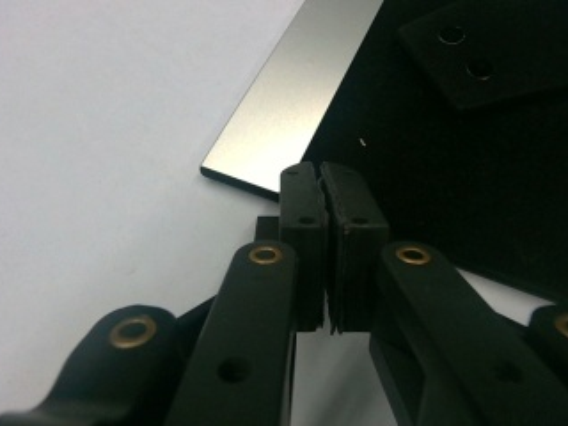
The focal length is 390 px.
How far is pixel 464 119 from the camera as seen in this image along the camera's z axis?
11.1cm

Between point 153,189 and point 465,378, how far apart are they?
0.105m

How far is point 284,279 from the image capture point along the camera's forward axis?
0.068 metres

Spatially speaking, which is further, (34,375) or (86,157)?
(86,157)

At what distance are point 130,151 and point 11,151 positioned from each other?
1.83 inches

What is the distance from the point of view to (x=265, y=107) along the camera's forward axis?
134 millimetres

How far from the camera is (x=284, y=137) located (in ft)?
0.417

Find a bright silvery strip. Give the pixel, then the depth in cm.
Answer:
[290,114], 13.1 cm

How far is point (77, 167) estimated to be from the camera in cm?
13.3

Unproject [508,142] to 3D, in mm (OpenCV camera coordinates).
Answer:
(62, -19, 105)

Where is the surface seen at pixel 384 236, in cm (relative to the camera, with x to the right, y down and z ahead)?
(2.0, 0.5, 7.8)

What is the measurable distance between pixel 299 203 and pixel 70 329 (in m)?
0.075

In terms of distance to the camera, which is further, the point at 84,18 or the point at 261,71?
the point at 84,18

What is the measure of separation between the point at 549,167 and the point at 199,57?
4.90 inches

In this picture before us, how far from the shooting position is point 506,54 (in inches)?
4.72

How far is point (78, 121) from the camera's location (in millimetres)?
143

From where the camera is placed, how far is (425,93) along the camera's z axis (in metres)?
0.119

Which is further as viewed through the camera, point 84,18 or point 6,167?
point 84,18
